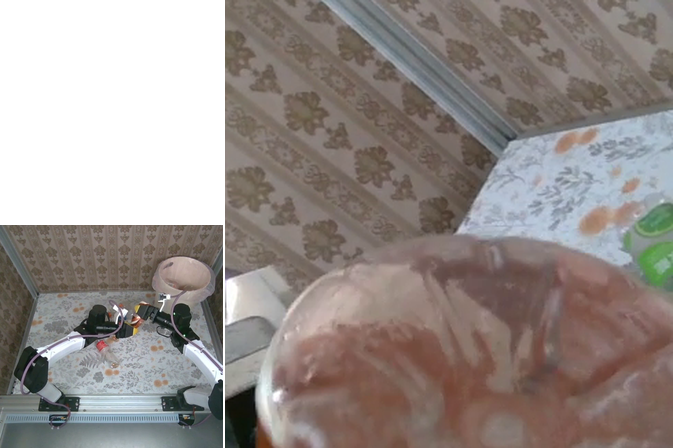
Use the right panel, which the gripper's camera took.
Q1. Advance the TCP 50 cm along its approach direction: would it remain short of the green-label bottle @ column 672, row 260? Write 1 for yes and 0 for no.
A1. 0

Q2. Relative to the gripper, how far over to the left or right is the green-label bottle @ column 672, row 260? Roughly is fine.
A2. It's 20 cm to the right.

